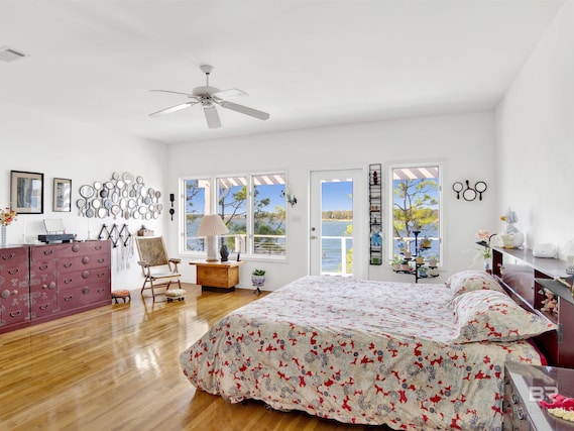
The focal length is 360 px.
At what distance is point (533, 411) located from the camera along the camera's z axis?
1.27m

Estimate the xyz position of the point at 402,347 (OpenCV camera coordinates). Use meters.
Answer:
(0.67, 0.77, 2.11)

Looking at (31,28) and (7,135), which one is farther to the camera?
(7,135)

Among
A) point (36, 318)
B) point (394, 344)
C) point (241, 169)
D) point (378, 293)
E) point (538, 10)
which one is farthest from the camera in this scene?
point (241, 169)

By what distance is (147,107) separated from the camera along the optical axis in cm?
458

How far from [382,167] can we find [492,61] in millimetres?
2182

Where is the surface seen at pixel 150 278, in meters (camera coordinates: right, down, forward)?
(-2.13, 0.98, 5.49)

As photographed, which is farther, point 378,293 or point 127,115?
point 127,115

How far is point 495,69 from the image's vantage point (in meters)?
3.60

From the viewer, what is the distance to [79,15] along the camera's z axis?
2.49m

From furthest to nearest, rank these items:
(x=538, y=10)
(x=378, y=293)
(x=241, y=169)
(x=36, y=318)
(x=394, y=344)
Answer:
1. (x=241, y=169)
2. (x=36, y=318)
3. (x=378, y=293)
4. (x=538, y=10)
5. (x=394, y=344)

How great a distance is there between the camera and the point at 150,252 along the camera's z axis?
235 inches

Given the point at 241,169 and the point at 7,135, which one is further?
the point at 241,169

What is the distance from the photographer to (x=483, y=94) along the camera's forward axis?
4.31m

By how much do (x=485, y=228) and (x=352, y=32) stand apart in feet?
11.5

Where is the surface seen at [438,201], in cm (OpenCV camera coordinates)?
(219, -20, 525)

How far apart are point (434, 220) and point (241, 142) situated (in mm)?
3432

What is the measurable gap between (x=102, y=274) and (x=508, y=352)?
492cm

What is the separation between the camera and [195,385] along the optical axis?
8.42ft

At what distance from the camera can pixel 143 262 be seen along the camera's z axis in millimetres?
5441

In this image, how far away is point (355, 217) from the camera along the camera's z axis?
5.62 metres

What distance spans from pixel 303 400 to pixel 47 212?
442 centimetres

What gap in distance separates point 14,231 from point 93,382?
277 centimetres
